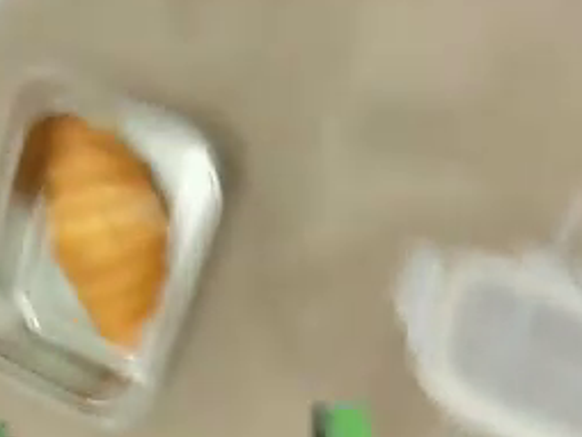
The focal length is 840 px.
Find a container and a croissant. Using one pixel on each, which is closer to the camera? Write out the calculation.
Container: pixel (28, 326), depth ~ 56.1 cm
Croissant: pixel (104, 204), depth ~ 47.8 cm
Comparison: 47.8 < 56.1
Answer: croissant
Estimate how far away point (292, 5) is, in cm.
44.9
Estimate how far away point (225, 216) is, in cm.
49.4
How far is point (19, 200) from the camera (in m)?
0.53
